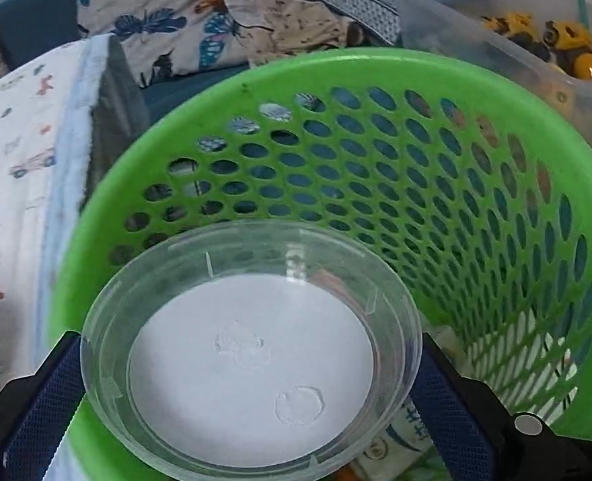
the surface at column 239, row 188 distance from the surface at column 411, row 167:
12.0 cm.
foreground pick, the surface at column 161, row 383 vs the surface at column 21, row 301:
The surface at column 161, row 383.
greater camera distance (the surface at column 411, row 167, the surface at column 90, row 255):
The surface at column 411, row 167.
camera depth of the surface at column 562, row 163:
16.6 cm.
